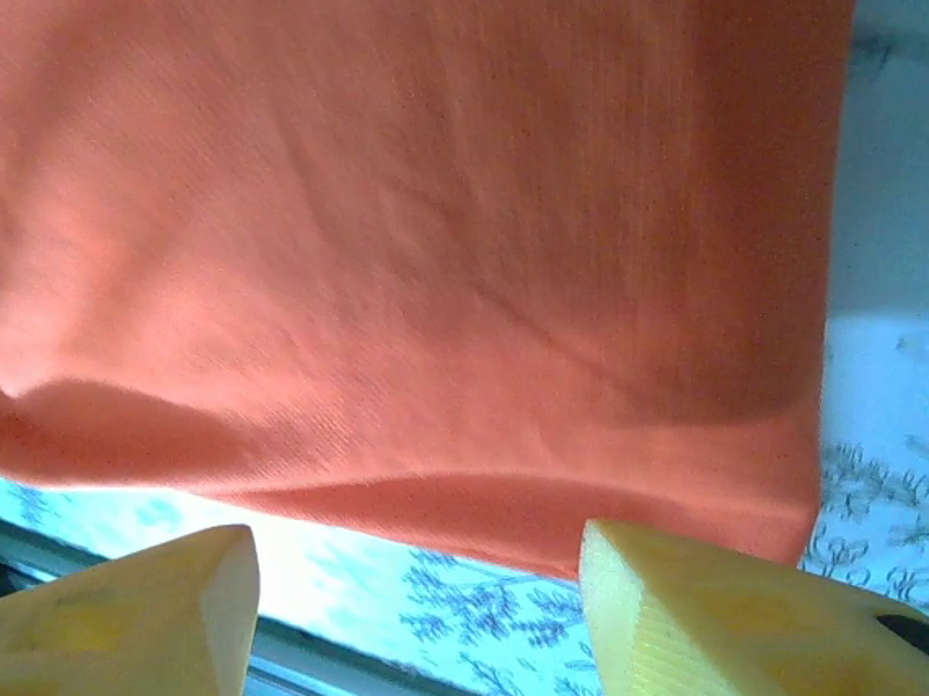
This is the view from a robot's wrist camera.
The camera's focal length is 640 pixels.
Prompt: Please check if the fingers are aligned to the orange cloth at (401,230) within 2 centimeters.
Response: no

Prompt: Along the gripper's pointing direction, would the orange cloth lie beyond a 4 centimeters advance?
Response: no

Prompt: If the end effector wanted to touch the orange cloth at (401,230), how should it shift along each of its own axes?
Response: left: 0.3 centimeters, up: 4.0 centimeters and forward: 2.8 centimeters

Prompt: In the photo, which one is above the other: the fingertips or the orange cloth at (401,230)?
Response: the orange cloth at (401,230)

